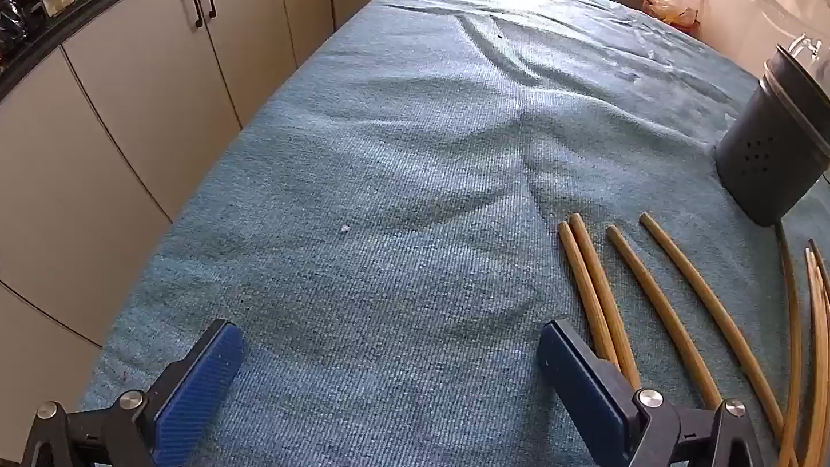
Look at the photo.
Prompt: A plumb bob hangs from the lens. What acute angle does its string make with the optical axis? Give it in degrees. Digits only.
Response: 33

